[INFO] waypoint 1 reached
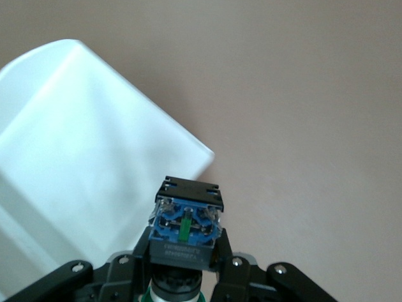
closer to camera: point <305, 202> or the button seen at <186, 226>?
button seen at <186, 226>

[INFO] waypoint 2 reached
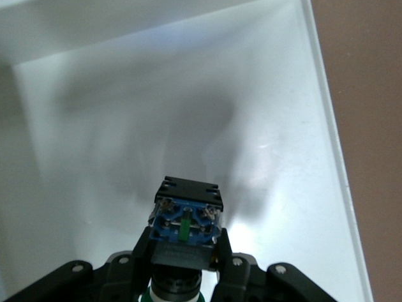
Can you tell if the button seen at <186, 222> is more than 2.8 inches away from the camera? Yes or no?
Yes.

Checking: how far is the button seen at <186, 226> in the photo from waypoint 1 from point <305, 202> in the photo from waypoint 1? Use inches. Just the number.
11.9

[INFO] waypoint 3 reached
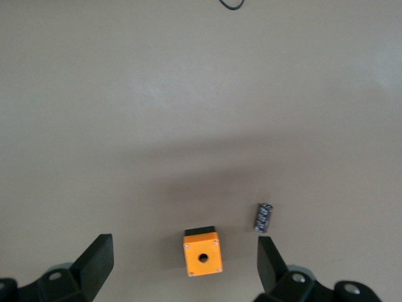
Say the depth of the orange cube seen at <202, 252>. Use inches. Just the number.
20.5

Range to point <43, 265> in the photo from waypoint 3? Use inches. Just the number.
22.3

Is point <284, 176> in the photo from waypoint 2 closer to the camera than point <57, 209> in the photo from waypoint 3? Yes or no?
Yes.

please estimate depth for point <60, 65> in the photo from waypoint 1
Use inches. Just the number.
13.8

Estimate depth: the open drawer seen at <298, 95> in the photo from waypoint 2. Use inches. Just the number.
9.2

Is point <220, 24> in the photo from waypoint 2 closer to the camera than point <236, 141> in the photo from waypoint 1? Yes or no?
Yes.

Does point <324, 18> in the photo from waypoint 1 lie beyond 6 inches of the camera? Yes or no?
Yes.

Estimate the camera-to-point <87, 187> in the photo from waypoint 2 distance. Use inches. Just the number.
9.5

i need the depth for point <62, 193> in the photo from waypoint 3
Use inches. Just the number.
21.3

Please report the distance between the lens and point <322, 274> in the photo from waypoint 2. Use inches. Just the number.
9.5

